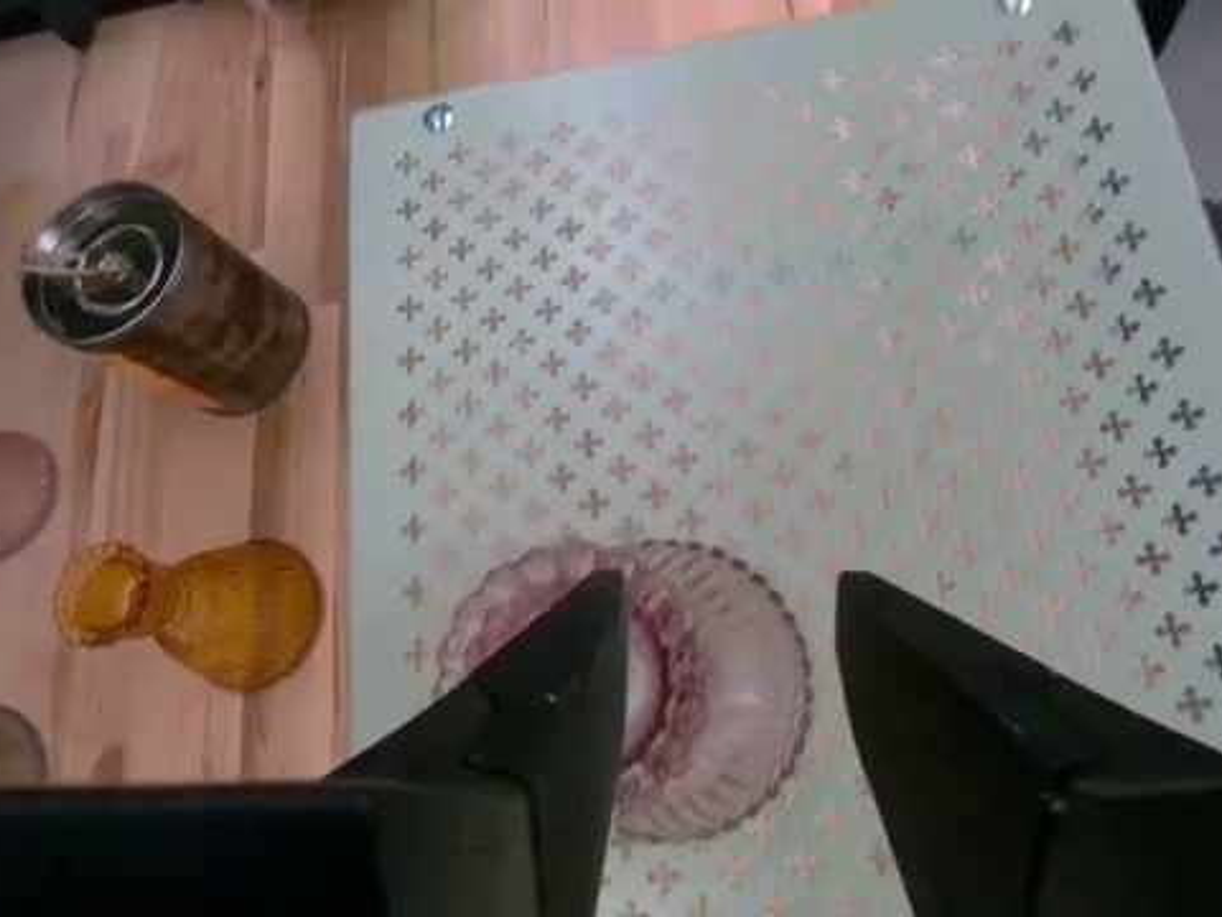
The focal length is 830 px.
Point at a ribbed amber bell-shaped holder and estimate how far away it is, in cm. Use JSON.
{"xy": [225, 607], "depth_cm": 34.1}
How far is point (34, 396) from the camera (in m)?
0.436
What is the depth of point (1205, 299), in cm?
19.7
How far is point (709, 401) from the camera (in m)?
0.212
